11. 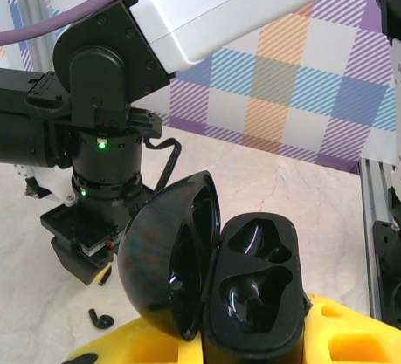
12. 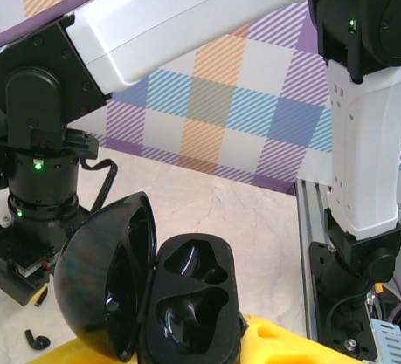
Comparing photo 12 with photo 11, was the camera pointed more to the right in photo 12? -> yes
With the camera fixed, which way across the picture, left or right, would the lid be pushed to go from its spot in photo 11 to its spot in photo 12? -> left
